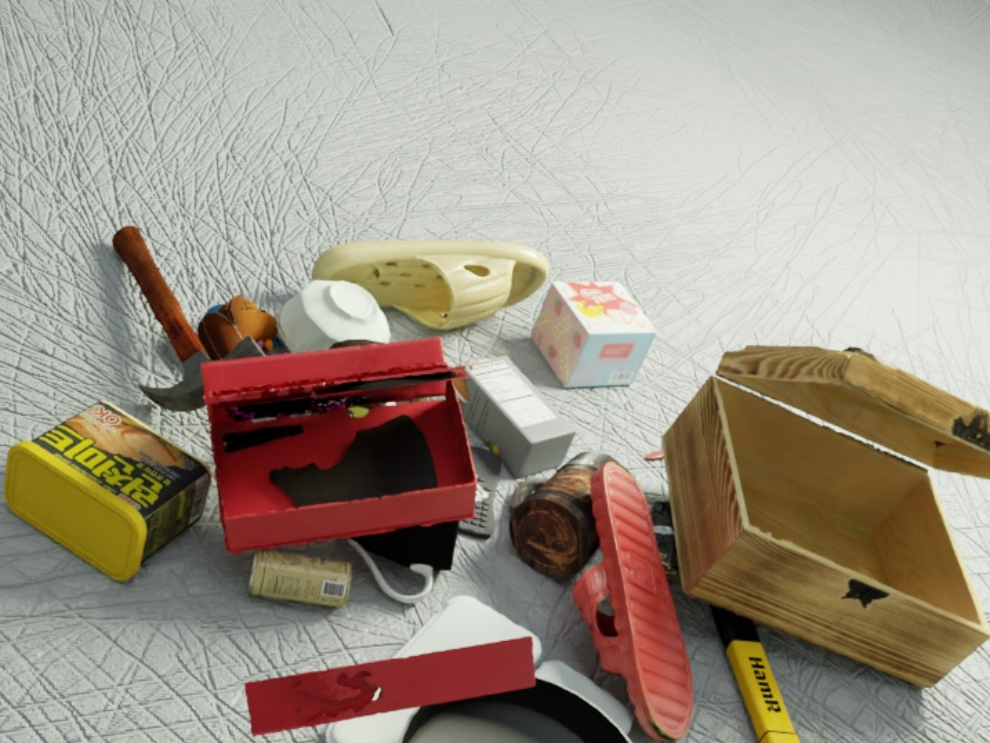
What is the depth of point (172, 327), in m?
1.210
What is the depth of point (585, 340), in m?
1.362
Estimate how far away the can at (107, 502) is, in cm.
103.0
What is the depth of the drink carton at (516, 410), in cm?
127.4
